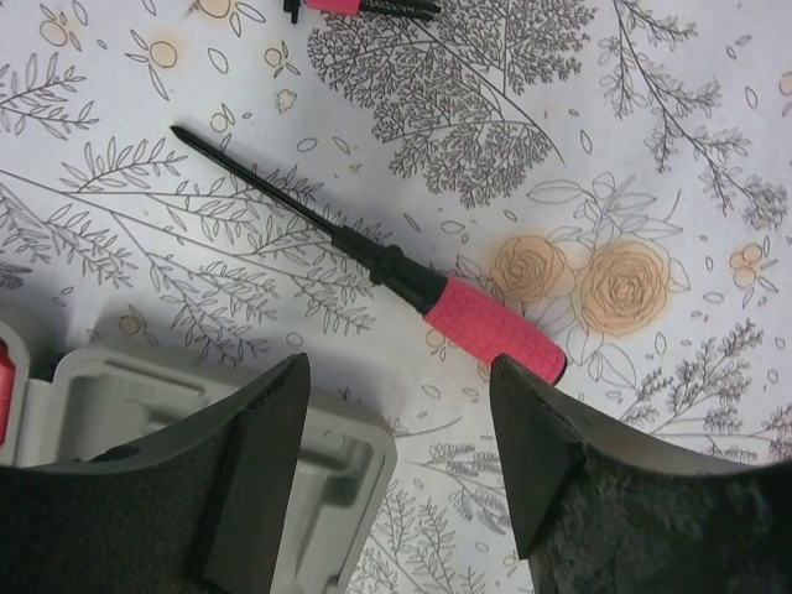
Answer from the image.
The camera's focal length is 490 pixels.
<question>Which side of the frame, right or left, would you cut away to lose the pink-handled screwdriver at 465,314 while keeping the thin black screwdriver shaft at 182,135?</question>
<answer>right</answer>
<question>To guide a person at the camera from the pink-handled screwdriver at 465,314 to the thin black screwdriver shaft at 182,135, do I say go left or right?</question>
<answer>left</answer>
